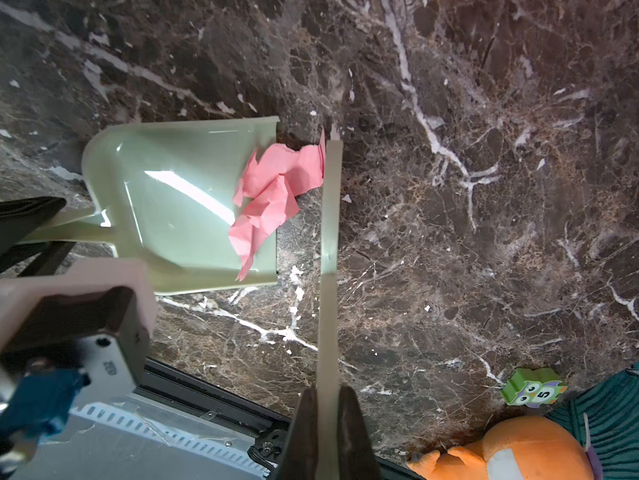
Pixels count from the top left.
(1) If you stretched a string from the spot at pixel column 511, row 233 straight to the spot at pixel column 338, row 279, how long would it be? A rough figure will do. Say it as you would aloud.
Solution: Seventeen centimetres.
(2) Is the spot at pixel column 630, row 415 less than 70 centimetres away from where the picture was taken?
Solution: Yes.
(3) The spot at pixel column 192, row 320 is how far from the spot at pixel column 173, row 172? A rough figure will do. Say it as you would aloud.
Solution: Fourteen centimetres.
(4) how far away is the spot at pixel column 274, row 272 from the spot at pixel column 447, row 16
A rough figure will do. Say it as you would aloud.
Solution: Twenty-two centimetres.
